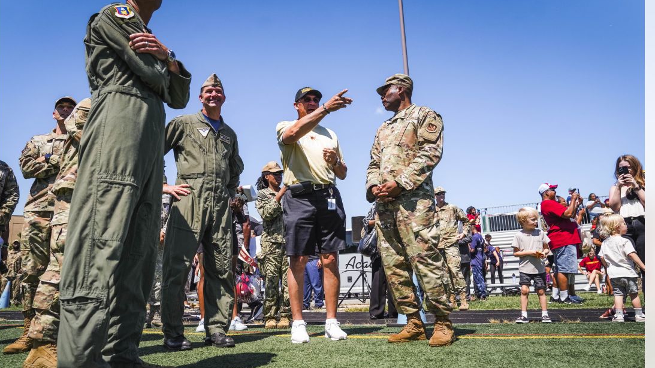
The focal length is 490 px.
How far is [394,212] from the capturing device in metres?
4.45

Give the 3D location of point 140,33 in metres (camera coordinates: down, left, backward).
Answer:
(-0.78, 0.97, -2.52)

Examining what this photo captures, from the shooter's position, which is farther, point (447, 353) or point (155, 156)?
point (447, 353)

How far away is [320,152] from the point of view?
503 cm

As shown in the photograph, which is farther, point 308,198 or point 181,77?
point 308,198

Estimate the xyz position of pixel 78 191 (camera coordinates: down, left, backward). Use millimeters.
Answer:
(37, 1190, -2309)

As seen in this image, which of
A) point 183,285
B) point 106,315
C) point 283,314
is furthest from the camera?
point 283,314

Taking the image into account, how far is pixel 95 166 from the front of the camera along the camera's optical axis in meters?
2.33

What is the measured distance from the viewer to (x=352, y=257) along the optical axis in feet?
54.6

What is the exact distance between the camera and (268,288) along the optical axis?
7.54m

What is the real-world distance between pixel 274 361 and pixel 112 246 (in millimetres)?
1587

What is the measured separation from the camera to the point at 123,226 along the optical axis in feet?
7.71

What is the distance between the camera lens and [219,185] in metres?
4.53

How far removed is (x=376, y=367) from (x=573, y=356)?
137 centimetres

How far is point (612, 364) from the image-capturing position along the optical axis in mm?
2960

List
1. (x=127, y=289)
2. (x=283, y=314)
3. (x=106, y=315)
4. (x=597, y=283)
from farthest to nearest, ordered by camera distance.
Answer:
(x=597, y=283), (x=283, y=314), (x=127, y=289), (x=106, y=315)

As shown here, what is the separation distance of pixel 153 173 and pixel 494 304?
383 inches

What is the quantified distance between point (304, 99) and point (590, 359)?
3471 millimetres

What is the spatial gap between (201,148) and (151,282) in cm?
201

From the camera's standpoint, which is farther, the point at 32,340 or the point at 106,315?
the point at 32,340

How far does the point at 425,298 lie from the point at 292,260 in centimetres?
142

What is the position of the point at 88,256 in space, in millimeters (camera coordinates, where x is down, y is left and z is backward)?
(337, 1107, -2241)

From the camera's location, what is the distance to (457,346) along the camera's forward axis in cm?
392
